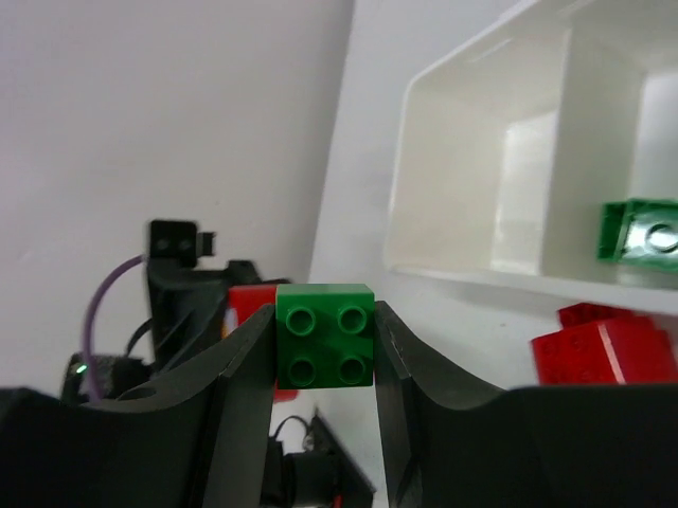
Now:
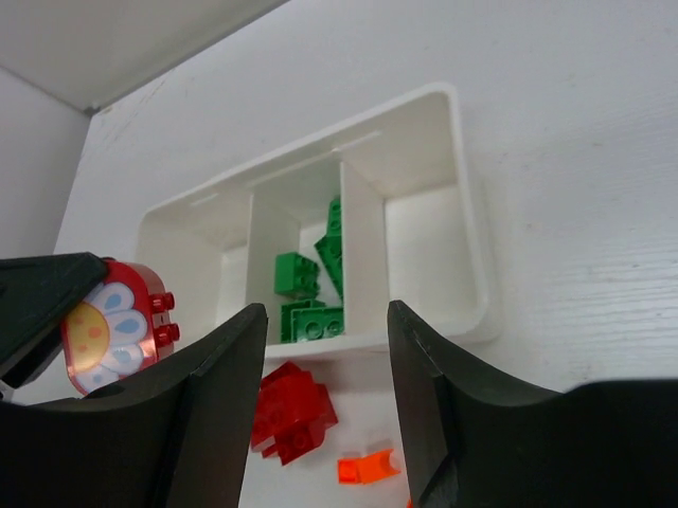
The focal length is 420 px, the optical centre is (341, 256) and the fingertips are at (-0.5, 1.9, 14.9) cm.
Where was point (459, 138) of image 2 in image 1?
out of view
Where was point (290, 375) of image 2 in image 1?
[616, 316]
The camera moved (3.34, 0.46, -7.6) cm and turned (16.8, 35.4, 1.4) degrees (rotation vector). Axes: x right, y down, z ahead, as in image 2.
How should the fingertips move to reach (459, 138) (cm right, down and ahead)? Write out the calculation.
Match in image 1: out of view, so can't triangulate
Depth by eye ≈ 21.6 cm
Right of the camera = (x − centre x) × depth ÷ focal length = (459 − 341) × 21.6 ÷ 420 = 6.1 cm
Down from the camera = (y − centre y) × depth ÷ focal length = (138 − 256) × 21.6 ÷ 420 = -6.1 cm
Offset = (right, down, depth) − fingertips = (6.1, -6.1, 21.6) − (-0.5, 1.9, 14.9) = (6.6, -8.0, 6.7) cm
Would closing now pinch that exact spot? no
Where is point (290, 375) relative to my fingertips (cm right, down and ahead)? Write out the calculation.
Match in image 1: (616, 316)
Lens distortion: small
Corrected for the turn = (616, 316) rotated by (-16.8, -35.4, -1.4) degrees = (335, 428)
Parallax in y = 428 − 375 = 53 px
Pixels from centre = 428 − 256 = 172 px
Depth = (focal length × move down − pixels from centre × move ahead) ÷ parallax = (420 × 0.46 − 172 × (-7.6)) ÷ 53 = (193.2 − (-1307.2)) ÷ 53 = 1500.4 ÷ 53 = 28.3 cm
Right of the camera = (x − centre x) × depth ÷ focal length = (290 − 341) × 28.3 ÷ 420 = -3.4 cm
Down from the camera = (y − centre y) × depth ÷ focal length = (375 − 256) × 28.3 ÷ 420 = 8.0 cm
Offset = (right, down, depth) − fingertips = (-3.4, 8.0, 28.3) − (-0.5, 1.9, 14.9) = (-2.9, 6.1, 13.4) cm
Would closing now pinch that exact spot? no
